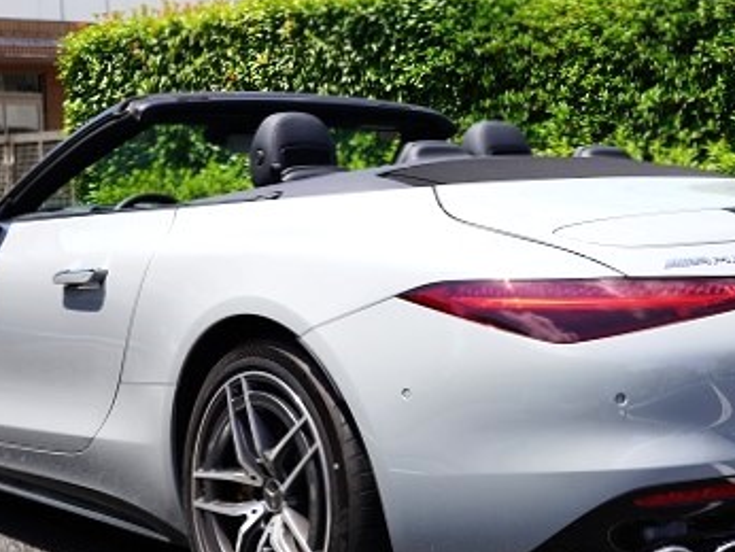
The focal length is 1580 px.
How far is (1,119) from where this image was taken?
2677 centimetres

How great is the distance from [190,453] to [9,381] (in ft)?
3.38

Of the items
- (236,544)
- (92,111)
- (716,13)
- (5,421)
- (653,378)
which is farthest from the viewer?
(92,111)

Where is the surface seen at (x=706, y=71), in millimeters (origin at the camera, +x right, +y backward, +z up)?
(1987, -9160, 1202)

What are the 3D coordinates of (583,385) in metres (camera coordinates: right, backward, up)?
(0.45, -3.26, -0.23)

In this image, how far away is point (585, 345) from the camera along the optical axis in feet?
10.7

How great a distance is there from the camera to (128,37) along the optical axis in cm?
1467

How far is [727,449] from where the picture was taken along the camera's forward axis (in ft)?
10.7

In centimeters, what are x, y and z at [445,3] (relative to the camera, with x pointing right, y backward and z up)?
(56, -1124, 196)

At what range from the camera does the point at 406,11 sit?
11559 mm

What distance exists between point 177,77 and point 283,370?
1061 centimetres

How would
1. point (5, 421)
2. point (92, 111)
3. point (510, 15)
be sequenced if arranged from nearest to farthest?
point (5, 421), point (510, 15), point (92, 111)

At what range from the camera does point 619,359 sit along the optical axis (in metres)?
3.25

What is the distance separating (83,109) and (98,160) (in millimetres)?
10541

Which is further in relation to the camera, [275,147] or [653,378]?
[275,147]

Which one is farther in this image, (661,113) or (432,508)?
(661,113)

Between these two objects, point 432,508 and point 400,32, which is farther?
point 400,32

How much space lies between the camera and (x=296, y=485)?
12.4ft

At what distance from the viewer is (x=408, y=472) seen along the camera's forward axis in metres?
3.43

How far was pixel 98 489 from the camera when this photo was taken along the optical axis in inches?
175

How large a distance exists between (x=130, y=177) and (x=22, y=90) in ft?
74.8

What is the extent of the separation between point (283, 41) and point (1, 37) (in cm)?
1377

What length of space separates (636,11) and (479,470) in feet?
22.1
